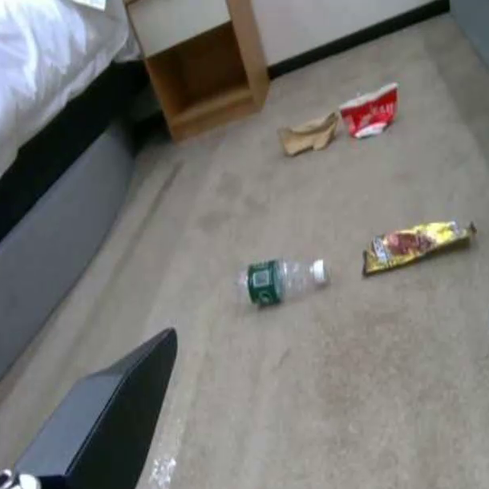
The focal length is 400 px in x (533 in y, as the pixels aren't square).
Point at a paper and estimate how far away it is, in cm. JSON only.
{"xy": [310, 133], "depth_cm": 119.7}
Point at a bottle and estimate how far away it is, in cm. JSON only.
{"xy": [284, 281], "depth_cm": 76.4}
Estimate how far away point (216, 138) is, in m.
1.570
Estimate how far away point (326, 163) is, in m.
1.108
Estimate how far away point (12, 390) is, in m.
0.876
